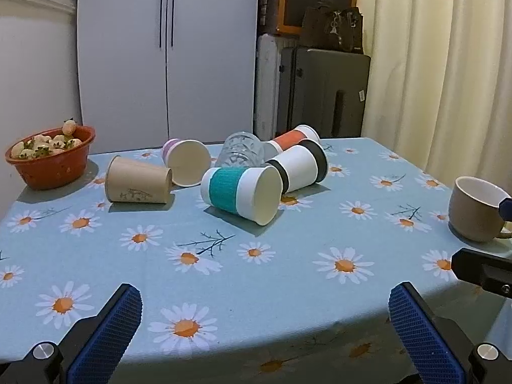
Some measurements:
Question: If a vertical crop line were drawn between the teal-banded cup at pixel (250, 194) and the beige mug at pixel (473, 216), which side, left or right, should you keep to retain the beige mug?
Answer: right

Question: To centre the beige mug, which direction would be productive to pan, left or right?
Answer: right

